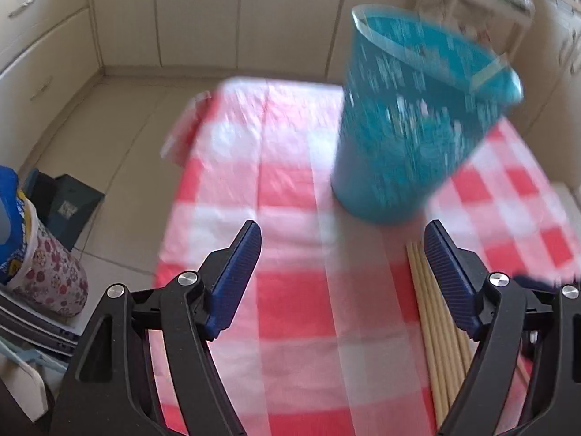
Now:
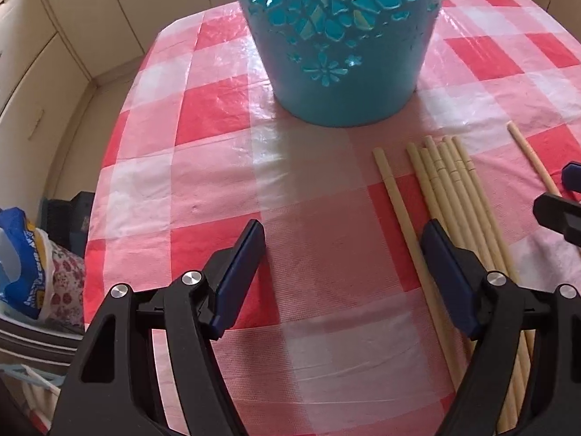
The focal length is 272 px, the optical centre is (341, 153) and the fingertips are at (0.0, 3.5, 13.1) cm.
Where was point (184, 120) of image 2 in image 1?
[261, 187]
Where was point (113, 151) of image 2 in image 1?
[191, 191]
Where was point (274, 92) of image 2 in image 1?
[332, 186]
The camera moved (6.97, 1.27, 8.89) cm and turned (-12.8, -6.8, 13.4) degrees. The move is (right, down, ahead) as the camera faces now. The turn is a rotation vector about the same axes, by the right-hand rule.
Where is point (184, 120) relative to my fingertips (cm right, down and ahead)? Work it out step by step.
Same point in image 1: (261, 187)
Lens distortion: too large to triangulate
Estimated depth ~ 16.9 cm
Right of the camera ~ -11.1 cm
Down from the camera ~ -2.4 cm
Offset = (right, down, depth) - fingertips = (-11.1, -2.4, 16.9) - (0.0, 3.5, 13.1) = (-11.1, -5.9, 3.8) cm
Is that point where the fingertips would close? no
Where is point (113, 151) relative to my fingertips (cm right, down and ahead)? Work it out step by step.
Same point in image 1: (191, 191)
Lens distortion: too large to triangulate
Estimated depth ~ 15.5 cm
Right of the camera ~ -17.5 cm
Down from the camera ~ -0.2 cm
Offset = (right, down, depth) - fingertips = (-17.5, -0.2, 15.5) - (0.0, 3.5, 13.1) = (-17.5, -3.7, 2.4) cm
Is that point where the fingertips would close? no
